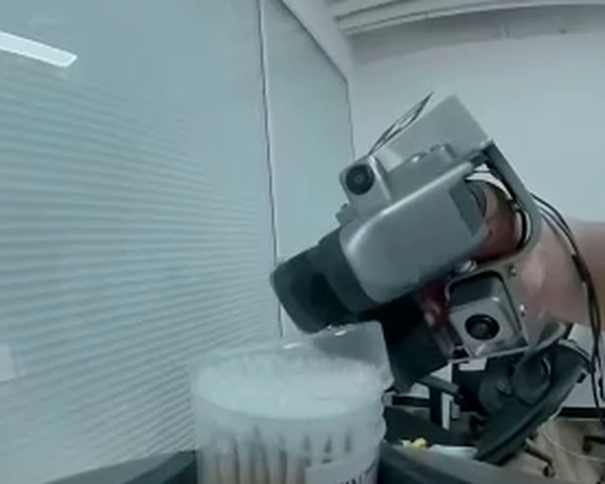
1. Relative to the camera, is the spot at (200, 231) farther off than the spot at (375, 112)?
no
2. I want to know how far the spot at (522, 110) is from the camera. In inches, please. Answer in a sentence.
The estimated depth of the spot at (522, 110) from the camera is 72.7 in.
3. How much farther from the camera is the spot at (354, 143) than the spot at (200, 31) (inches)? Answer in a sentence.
Compared with the spot at (200, 31), the spot at (354, 143) is farther from the lens by 48.6 in.
